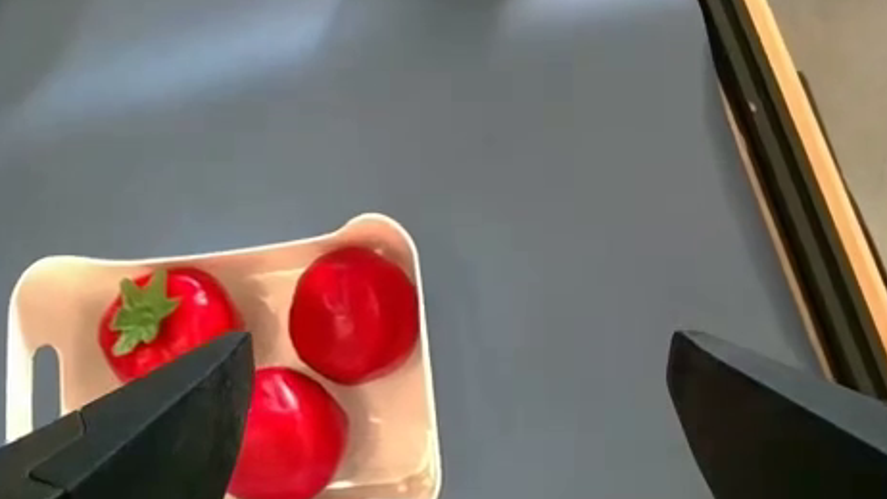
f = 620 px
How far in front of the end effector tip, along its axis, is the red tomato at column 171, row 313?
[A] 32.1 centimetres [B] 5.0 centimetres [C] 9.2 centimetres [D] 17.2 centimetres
[D] 17.2 centimetres
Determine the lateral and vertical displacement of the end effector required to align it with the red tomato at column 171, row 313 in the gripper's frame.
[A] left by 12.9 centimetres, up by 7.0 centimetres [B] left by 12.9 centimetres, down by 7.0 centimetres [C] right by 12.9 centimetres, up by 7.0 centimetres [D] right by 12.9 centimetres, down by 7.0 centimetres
[B] left by 12.9 centimetres, down by 7.0 centimetres
